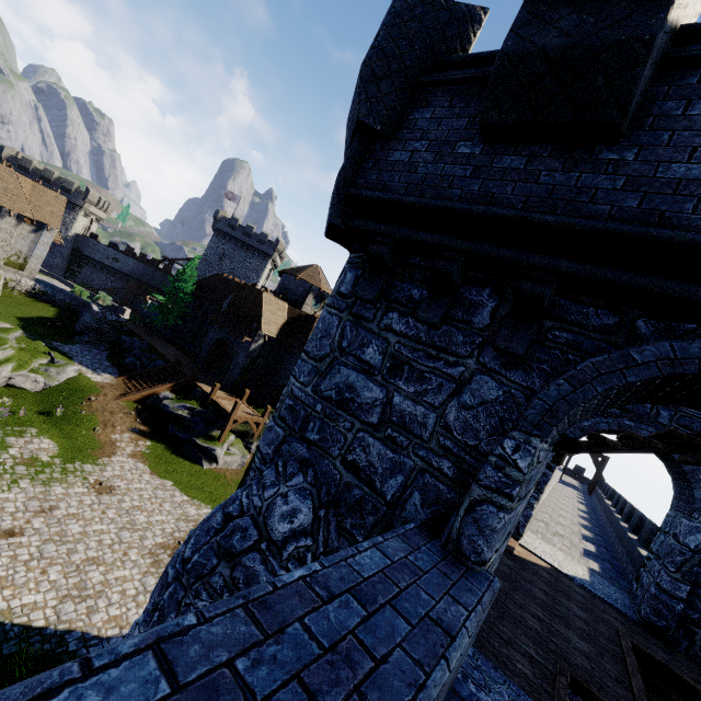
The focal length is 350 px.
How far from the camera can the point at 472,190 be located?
3984mm

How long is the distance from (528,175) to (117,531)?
19.9 metres

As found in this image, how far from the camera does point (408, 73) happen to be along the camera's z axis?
4762 mm

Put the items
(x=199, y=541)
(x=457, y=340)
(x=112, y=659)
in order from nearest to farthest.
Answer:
(x=112, y=659), (x=457, y=340), (x=199, y=541)

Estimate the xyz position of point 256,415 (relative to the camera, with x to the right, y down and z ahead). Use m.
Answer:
(-7.37, 5.13, 27.59)

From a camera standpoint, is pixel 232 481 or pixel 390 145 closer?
pixel 390 145

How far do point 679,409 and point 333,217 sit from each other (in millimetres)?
10058

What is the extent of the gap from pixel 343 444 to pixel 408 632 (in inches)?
101

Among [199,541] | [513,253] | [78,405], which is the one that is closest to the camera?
[513,253]

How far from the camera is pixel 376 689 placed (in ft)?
5.48

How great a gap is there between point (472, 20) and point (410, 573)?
6762 millimetres

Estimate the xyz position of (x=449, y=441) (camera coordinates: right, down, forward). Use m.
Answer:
(1.11, 1.02, 3.91)

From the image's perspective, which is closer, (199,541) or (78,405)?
(199,541)

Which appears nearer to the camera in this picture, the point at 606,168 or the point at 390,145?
the point at 606,168

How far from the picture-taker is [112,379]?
87.1ft

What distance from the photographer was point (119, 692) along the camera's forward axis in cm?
120

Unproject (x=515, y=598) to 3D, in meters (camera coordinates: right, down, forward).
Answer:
(3.10, 4.67, 6.59)

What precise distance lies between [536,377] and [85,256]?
68480 millimetres

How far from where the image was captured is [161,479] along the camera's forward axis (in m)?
20.9

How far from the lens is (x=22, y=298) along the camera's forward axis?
3375 centimetres

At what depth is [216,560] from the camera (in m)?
4.33

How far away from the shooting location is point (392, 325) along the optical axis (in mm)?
4660

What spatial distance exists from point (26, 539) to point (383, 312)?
17.3 meters
